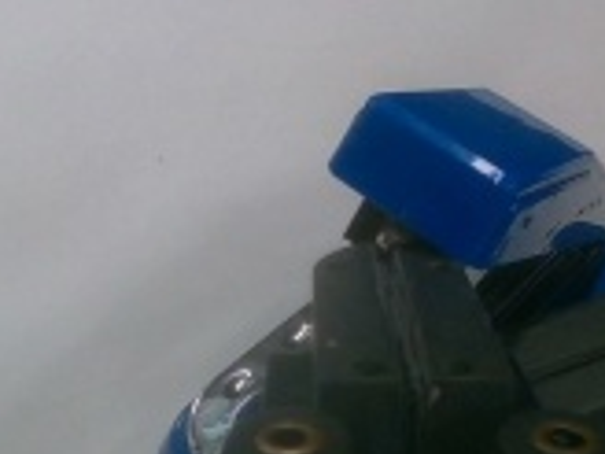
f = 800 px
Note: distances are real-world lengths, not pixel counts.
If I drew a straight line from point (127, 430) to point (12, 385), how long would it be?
approximately 0.026 m
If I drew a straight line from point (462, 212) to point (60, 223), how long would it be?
approximately 0.118 m
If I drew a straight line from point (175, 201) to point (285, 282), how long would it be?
approximately 0.038 m
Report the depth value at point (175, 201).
approximately 0.212 m
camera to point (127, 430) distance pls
approximately 0.163 m
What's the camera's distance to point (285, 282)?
approximately 0.199 m
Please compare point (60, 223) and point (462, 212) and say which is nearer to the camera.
point (462, 212)
